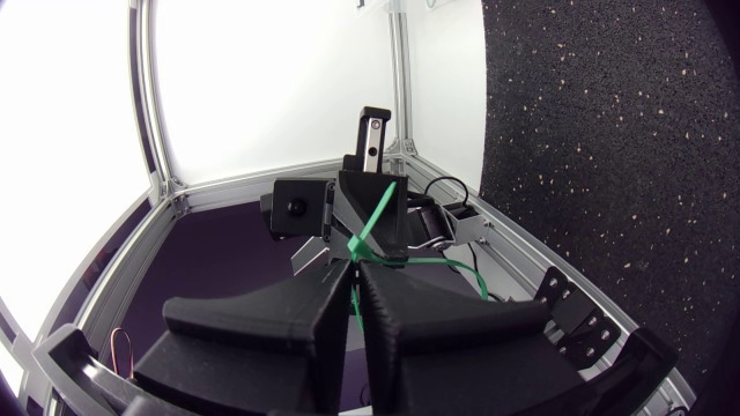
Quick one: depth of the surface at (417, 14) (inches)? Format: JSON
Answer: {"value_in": 22.1}
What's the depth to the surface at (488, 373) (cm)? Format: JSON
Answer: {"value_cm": 3.3}
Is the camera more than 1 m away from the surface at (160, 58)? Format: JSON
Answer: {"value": false}
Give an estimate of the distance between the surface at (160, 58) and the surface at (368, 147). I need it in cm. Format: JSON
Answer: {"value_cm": 76.7}
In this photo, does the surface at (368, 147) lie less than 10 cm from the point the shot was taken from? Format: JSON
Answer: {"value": false}
